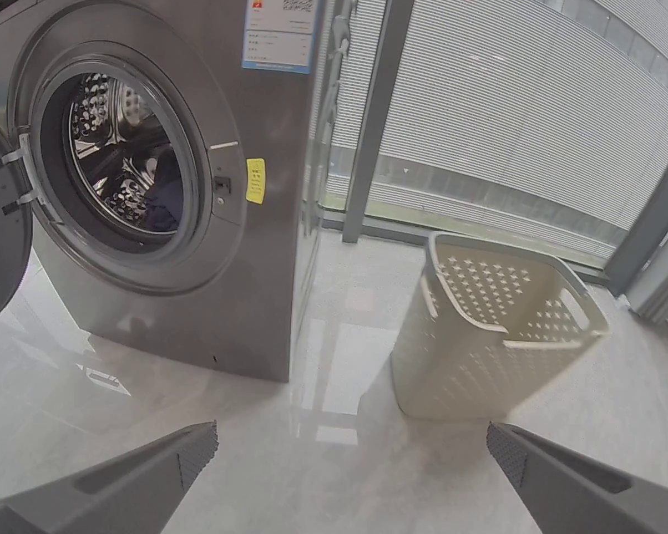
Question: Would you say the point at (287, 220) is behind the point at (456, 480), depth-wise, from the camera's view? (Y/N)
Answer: N

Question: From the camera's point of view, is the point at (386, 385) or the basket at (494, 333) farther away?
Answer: The point at (386, 385)

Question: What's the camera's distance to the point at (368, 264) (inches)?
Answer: 40.8 in

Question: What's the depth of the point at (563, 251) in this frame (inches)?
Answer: 46.7 in

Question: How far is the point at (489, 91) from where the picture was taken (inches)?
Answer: 31.6 in

